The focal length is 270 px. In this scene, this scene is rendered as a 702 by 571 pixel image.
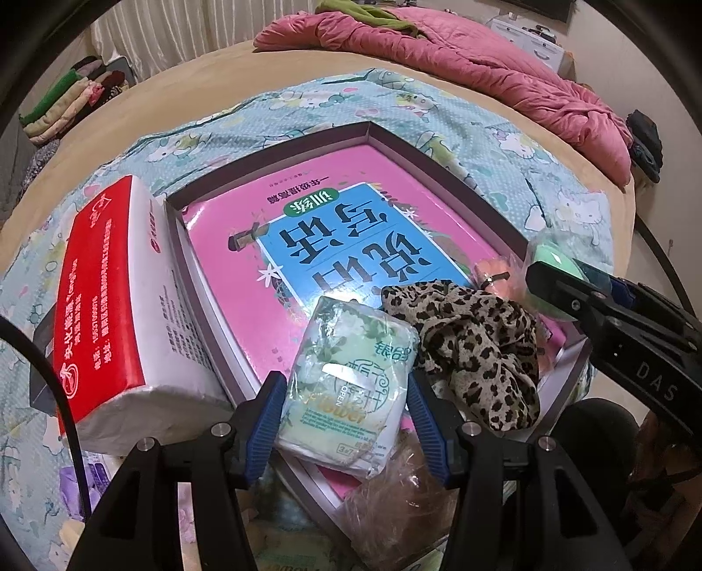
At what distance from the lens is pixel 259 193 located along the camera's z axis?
0.707 ft

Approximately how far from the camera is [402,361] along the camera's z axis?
12.0cm

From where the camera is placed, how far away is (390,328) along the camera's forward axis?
0.411 feet

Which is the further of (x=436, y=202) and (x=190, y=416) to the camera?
(x=436, y=202)

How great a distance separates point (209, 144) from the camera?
28.1 cm

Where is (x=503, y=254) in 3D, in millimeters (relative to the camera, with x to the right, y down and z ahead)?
(133, -45, 201)

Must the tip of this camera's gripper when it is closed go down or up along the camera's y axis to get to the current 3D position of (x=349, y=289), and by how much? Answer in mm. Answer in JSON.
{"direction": "up", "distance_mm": 47}

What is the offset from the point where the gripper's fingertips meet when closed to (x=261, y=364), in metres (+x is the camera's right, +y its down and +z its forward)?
(-0.052, 0.000, 0.024)

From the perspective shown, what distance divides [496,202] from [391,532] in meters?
0.279

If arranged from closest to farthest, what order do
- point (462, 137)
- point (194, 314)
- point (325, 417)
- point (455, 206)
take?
1. point (325, 417)
2. point (194, 314)
3. point (455, 206)
4. point (462, 137)

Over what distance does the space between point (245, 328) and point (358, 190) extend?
15.2 cm

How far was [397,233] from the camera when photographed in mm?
205

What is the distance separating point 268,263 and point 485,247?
178 mm

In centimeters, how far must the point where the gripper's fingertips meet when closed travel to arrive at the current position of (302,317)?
5.6

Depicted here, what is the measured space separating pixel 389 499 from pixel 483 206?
0.218 meters

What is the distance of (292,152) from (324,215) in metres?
0.086

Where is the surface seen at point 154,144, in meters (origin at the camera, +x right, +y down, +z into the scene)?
(-0.316, -0.265, 0.293)

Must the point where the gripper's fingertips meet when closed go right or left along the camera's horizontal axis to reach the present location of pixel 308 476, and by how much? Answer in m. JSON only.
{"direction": "left", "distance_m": 0.021}

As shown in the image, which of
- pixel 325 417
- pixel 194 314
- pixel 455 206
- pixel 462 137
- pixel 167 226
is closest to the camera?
pixel 325 417

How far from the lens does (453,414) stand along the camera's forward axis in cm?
8.4

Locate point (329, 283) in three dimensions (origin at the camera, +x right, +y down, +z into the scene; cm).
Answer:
(-1.3, -1.6, 18.1)

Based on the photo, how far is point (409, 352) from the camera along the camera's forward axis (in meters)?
0.123

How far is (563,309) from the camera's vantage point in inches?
4.18

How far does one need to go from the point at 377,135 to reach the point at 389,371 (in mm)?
249

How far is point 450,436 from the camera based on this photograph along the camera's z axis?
0.073 metres

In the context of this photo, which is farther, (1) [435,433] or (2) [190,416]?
(2) [190,416]

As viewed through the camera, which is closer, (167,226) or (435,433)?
(435,433)
